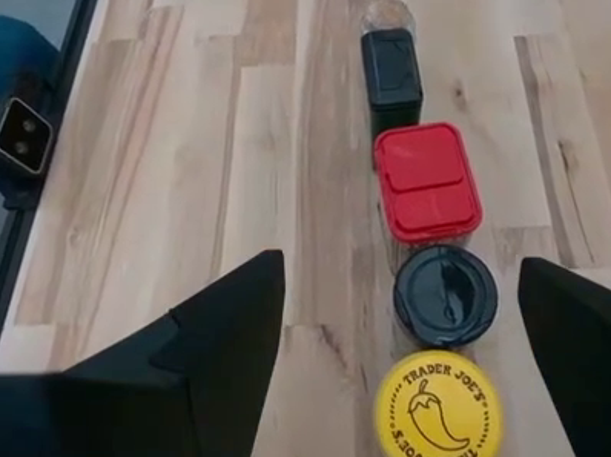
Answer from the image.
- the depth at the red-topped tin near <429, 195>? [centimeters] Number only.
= 25.7
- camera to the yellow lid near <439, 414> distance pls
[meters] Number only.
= 0.187
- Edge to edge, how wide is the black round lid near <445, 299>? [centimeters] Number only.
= 4.3
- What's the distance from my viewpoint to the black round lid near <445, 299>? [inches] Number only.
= 8.3
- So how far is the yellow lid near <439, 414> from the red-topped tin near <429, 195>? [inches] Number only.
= 4.2
